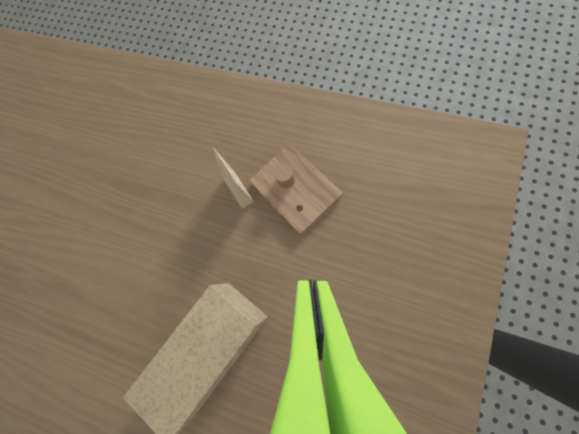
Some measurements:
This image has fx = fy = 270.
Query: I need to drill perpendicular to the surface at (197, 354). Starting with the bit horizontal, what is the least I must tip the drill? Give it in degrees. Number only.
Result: 90
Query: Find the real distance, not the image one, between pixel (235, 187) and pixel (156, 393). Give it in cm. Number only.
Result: 25.3
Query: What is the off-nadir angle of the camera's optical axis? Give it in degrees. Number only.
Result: 14
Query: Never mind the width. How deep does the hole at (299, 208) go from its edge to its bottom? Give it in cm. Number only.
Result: 0.6
